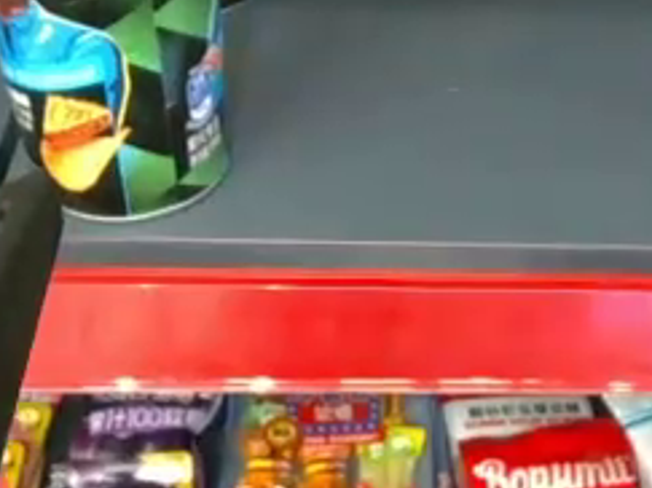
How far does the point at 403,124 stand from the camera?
0.319 m

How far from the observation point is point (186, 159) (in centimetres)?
27.2

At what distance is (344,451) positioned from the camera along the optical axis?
650 millimetres

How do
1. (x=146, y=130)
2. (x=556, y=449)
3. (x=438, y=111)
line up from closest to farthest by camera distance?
(x=146, y=130) → (x=438, y=111) → (x=556, y=449)

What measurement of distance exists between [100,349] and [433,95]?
0.153 metres

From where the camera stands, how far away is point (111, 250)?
27.4 cm

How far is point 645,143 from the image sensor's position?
317mm

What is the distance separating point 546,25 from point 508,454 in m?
0.377

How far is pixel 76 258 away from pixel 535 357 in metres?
0.147

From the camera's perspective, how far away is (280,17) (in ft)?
1.207

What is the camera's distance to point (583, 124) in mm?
324

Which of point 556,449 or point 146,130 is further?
point 556,449

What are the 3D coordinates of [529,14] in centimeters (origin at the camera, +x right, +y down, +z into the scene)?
(8.7, -9.8, 37.5)

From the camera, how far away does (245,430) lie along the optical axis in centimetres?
65.8

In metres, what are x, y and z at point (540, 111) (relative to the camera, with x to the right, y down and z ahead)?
(0.080, -0.049, 0.328)

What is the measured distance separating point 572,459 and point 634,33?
1.221ft

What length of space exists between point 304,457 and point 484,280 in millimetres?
405

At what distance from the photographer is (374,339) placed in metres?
0.274

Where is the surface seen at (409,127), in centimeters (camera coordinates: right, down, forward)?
(3.0, -4.2, 31.9)

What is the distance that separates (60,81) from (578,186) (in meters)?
0.170

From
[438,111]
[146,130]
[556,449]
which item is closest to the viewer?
[146,130]

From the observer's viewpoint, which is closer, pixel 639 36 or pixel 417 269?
pixel 417 269

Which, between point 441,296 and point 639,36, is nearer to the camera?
point 441,296
